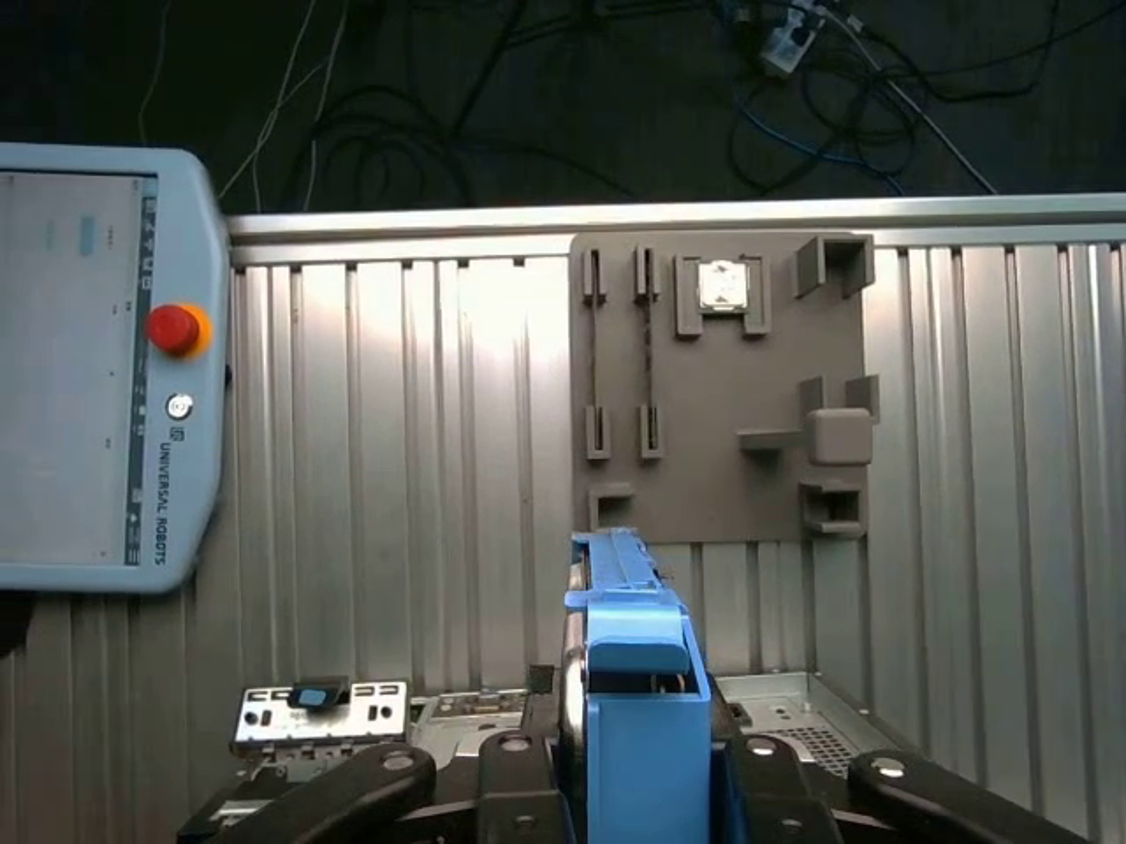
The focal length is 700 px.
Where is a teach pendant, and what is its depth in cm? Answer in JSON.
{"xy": [97, 370], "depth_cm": 45.6}
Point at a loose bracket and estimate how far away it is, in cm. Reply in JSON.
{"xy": [321, 713], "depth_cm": 35.6}
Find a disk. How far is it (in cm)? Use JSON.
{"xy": [632, 653], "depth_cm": 11.4}
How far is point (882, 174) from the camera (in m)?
1.302
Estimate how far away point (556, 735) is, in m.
0.120
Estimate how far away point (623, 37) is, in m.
1.303
